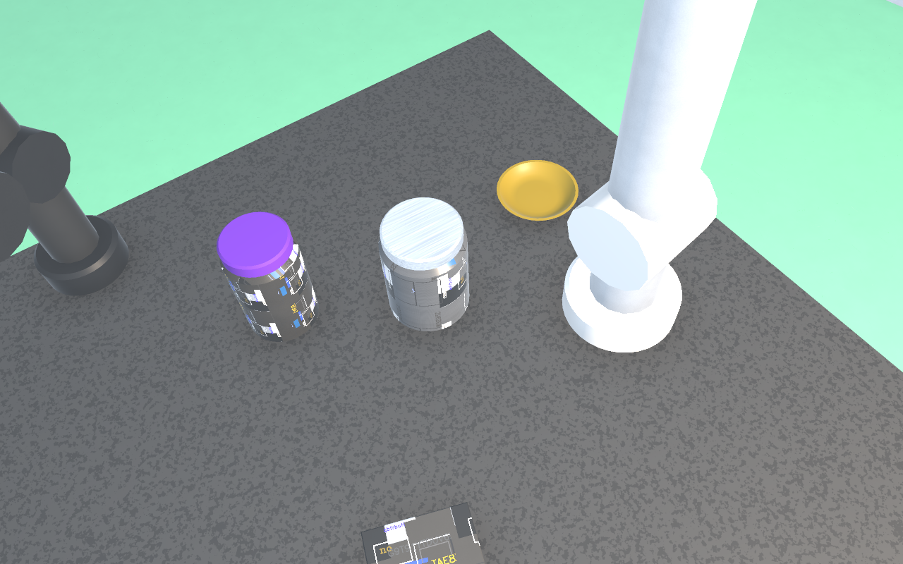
The front-to-back separation from the spot at pixel [809, 204] back to the spot at pixel [270, 29] is 43.3 cm.
The segment joining the bowl at [537, 189] and the jar at [425, 263] has a length of 22.8 cm.
In camera coordinates, the bowl at [537, 189] has a depth of 77.6 cm.
The camera's distance to the jar at [425, 263] comes out to 59.7 cm.
